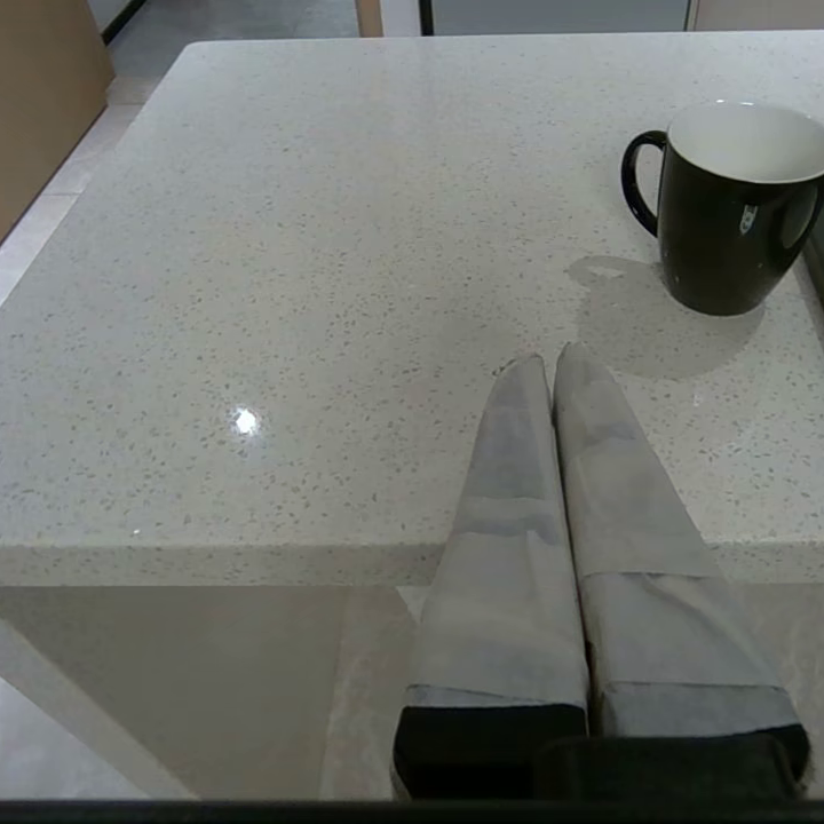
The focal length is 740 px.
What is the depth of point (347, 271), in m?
0.491
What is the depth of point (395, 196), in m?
0.553
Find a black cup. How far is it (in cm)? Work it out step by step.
Pixel: (728, 205)
Edge pixels: (675, 299), (754, 103)
Size in the image = sqrt((754 - 675)**2 + (299 - 103)**2) = 211 px
Actual size ~ 11.8 cm
Depth = focal length * actual size / size in the image = 740 * 11.8 / 211 = 41.4 cm
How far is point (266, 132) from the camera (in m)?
0.625
